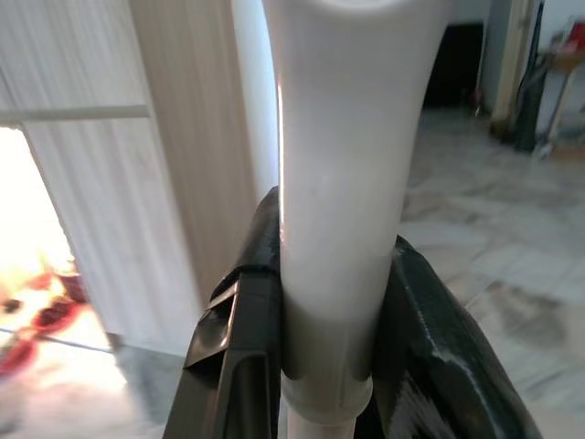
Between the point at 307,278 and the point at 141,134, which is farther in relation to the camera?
the point at 141,134

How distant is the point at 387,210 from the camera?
0.198 ft

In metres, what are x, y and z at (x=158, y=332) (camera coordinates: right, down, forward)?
(-0.413, 0.338, 1.113)

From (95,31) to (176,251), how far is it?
1.639ft

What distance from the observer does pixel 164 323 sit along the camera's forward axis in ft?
3.56

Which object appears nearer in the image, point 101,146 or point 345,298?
point 345,298

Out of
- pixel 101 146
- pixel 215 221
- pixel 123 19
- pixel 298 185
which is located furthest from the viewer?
pixel 215 221

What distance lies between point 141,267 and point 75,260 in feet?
0.78

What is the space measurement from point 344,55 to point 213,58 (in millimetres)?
1029

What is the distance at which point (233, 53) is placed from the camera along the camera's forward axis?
3.581 feet

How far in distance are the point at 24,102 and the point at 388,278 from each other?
105.9 cm

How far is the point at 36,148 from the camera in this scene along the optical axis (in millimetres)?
915

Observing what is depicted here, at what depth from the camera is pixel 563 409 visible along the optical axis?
0.94 m

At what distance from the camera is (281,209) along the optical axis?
6.4 cm

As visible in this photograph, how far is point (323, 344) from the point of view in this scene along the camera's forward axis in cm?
7.1

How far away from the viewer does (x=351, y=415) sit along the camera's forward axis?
8.8cm

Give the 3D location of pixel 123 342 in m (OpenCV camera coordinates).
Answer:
(-0.585, 0.417, 1.258)

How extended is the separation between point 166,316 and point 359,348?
3.591ft

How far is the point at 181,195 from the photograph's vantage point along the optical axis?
2.910 feet

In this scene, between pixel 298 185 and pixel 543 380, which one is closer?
pixel 298 185

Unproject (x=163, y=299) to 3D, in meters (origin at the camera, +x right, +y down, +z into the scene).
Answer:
(-0.369, 0.222, 1.030)

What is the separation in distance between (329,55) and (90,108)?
0.90 meters

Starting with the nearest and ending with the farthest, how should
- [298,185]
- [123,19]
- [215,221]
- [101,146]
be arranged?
[298,185]
[123,19]
[101,146]
[215,221]
